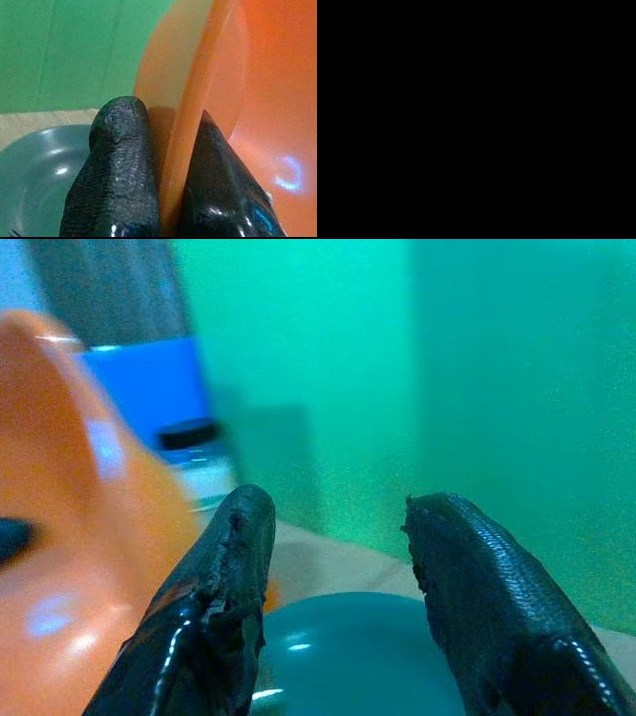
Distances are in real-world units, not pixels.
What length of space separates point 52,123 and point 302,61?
0.325m

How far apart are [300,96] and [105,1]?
294 mm

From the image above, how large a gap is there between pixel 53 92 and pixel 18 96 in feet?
0.141

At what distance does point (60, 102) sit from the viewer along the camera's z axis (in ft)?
1.519

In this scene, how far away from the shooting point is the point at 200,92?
6.3 centimetres

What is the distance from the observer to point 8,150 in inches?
13.06

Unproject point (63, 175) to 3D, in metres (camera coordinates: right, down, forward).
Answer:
(-0.089, 0.054, 0.349)

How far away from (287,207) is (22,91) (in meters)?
0.325

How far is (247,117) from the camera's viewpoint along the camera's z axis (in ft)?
0.620

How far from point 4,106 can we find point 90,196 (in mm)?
398

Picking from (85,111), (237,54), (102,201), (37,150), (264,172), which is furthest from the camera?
(85,111)

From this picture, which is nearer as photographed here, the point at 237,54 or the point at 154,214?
the point at 154,214

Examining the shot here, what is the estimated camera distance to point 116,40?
0.463 metres

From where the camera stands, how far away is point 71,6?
0.403 meters

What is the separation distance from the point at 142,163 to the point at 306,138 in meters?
0.160

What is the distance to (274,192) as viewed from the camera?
0.656ft

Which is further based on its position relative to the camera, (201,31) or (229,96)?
(229,96)

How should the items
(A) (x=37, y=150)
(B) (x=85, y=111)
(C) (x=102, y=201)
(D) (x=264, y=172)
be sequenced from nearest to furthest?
(C) (x=102, y=201), (D) (x=264, y=172), (A) (x=37, y=150), (B) (x=85, y=111)

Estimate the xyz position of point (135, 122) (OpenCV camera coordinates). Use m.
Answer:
(-0.005, 0.001, 0.075)

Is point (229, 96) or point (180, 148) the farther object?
point (229, 96)

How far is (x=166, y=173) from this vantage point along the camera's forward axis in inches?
2.59

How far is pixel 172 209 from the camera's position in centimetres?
6.6

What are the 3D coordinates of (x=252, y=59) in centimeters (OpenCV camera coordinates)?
(4.4, -2.8, 17.7)
